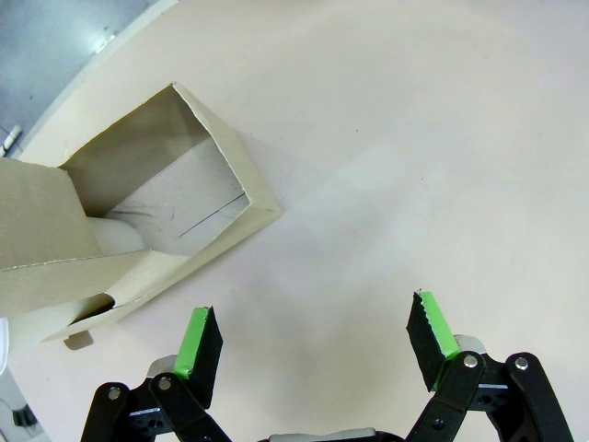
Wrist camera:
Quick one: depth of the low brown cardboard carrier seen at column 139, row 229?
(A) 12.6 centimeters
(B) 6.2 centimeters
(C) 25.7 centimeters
(C)
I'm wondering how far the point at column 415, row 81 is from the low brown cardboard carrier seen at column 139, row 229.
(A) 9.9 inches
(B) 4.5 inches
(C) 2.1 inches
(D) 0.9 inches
(A)
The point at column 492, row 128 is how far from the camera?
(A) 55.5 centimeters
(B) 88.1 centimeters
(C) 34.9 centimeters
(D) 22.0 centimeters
(D)
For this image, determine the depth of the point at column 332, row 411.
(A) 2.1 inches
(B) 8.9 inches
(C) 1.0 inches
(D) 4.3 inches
(B)
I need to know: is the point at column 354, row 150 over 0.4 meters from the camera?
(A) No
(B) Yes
(A)
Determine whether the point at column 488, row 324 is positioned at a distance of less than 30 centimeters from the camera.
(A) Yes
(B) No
(A)
